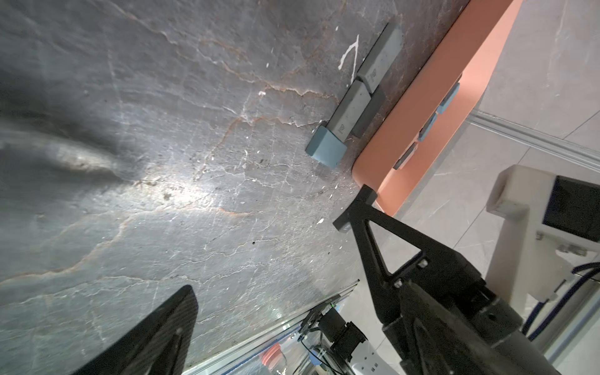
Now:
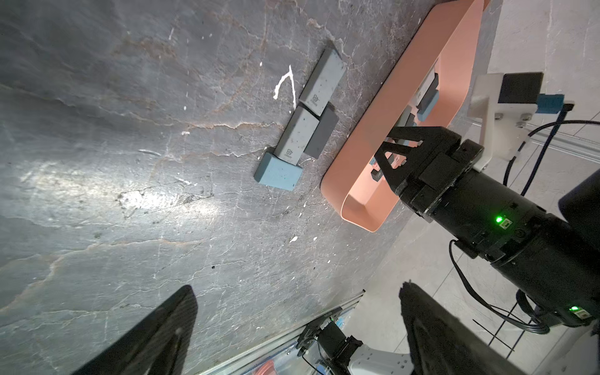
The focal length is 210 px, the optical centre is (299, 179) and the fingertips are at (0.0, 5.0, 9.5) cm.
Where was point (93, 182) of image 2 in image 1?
[175, 135]
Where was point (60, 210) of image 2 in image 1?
[140, 163]
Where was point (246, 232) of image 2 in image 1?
[286, 208]
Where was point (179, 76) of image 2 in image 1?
[270, 28]
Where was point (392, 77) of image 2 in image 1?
[430, 63]
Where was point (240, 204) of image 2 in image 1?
[288, 179]
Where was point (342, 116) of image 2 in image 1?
[385, 97]
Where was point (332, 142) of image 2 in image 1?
[371, 123]
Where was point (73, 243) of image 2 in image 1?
[144, 203]
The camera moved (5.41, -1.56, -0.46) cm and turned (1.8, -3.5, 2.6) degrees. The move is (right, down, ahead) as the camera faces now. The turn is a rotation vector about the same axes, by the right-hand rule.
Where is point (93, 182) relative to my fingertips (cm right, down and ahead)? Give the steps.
In image 1: (175, 135)
Lens distortion: small
Corrected for the turn = (175, 135) rotated by (-1.8, 3.5, -2.6) degrees = (191, 148)
Shift in x = 191 − 93 = 98 px
Pixels from centre = 191 − 299 = -108 px
Depth = (focal length × move right − pixels from centre × move ahead) / shift = (210 × 5.41 − (-108) × (-0.46)) / 98 = (1136.1 − 49.68) / 98 = 1086.42 / 98 = 11.1 cm
Right of the camera = (x − centre x) × depth / focal length = (93 − 299) × 11.1 / 210 = -10.9 cm
Down from the camera = (y − centre y) × depth / focal length = (182 − 179) × 11.1 / 210 = 0.2 cm
Offset = (right, down, depth) − fingertips = (-10.9, 0.2, 11.1) − (0.0, 5.0, 9.5) = (-10.9, -4.8, 1.6) cm
Is that point where the fingertips would close? no
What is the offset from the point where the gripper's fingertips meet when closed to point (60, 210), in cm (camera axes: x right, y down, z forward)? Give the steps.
In image 1: (140, 163)
Lens distortion: small
Corrected for the turn = (140, 163) rotated by (-1.8, 3.5, -2.6) degrees = (159, 177)
Shift in x = 159 − 60 = 99 px
Pixels from centre = 159 − 299 = -140 px
Depth = (focal length × move right − pixels from centre × move ahead) / shift = (210 × 5.41 − (-140) × (-0.46)) / 99 = (1136.1 − 64.4) / 99 = 1071.7 / 99 = 10.8 cm
Right of the camera = (x − centre x) × depth / focal length = (60 − 299) × 10.8 / 210 = -12.3 cm
Down from the camera = (y − centre y) × depth / focal length = (210 − 179) × 10.8 / 210 = 1.6 cm
Offset = (right, down, depth) − fingertips = (-12.3, 1.6, 10.8) − (0.0, 5.0, 9.5) = (-12.3, -3.4, 1.3) cm
Is that point where the fingertips would close? no
